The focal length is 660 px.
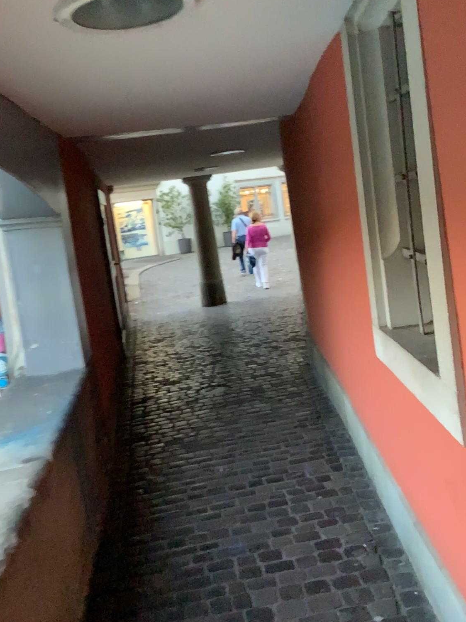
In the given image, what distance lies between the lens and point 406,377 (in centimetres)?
221

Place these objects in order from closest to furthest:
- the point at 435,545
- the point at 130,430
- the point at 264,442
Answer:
the point at 435,545
the point at 264,442
the point at 130,430

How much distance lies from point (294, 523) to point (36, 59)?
83.1 inches

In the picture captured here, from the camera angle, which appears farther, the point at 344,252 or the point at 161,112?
the point at 161,112

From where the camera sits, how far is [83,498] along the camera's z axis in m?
2.76

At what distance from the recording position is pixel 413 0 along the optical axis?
1423 millimetres

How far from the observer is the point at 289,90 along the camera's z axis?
11.1 ft

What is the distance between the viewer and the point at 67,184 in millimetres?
3772

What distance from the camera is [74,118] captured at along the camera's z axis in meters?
3.33

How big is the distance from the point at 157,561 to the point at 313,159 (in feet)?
8.07

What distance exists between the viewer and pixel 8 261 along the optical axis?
12.1ft

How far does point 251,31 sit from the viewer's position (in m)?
2.16

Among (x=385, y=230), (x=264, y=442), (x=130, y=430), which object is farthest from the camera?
(x=130, y=430)

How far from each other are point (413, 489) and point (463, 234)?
125 centimetres

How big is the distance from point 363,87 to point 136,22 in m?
0.91

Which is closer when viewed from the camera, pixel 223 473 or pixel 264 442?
pixel 223 473

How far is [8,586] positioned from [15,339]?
2372 millimetres

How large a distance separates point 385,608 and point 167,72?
6.81 ft

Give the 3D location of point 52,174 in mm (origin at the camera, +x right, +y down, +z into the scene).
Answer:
(-895, -674, 3277)

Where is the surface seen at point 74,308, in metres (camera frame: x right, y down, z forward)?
(-0.87, -0.01, 3.68)

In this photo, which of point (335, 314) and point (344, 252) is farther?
point (335, 314)

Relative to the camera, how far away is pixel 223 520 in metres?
3.05

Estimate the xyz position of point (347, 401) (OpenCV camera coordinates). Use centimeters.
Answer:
(66, 52, 383)
